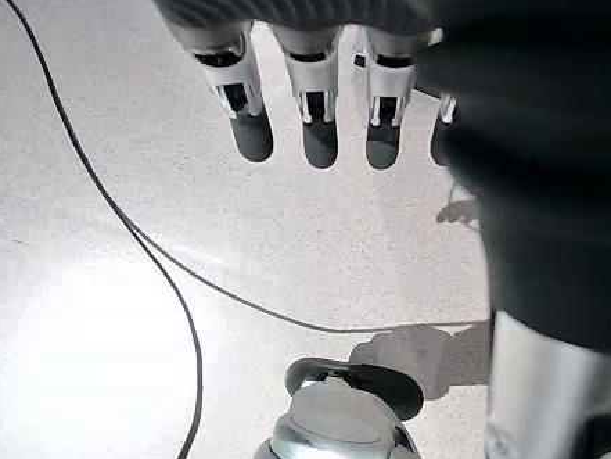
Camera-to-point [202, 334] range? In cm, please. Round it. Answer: About 60 cm.
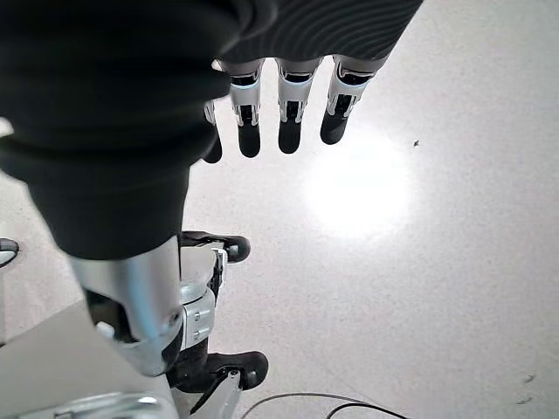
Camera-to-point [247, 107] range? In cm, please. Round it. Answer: About 14 cm.
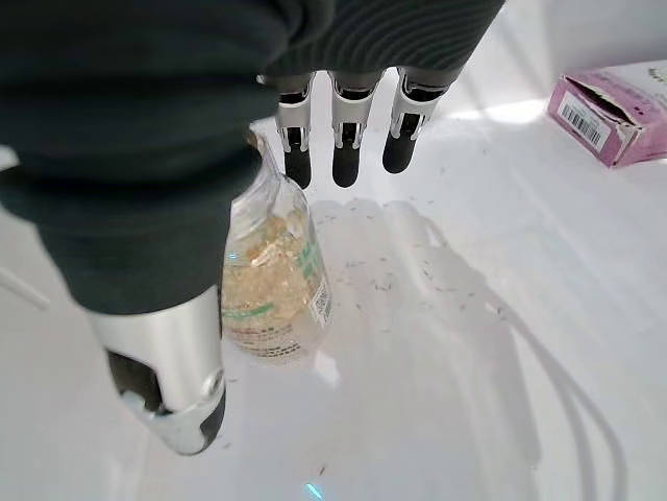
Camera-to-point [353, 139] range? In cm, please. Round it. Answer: About 14 cm.
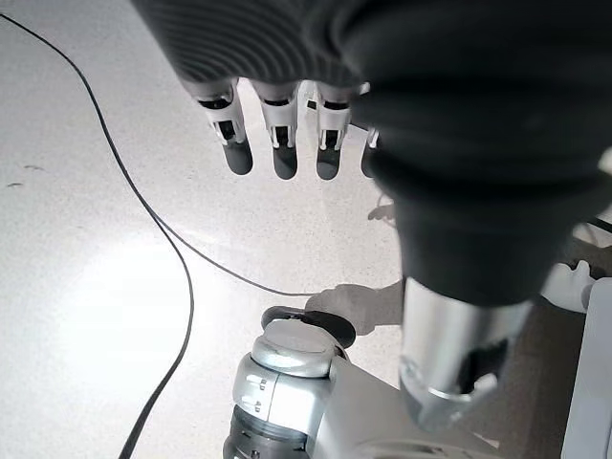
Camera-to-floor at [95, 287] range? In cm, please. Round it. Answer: About 59 cm.
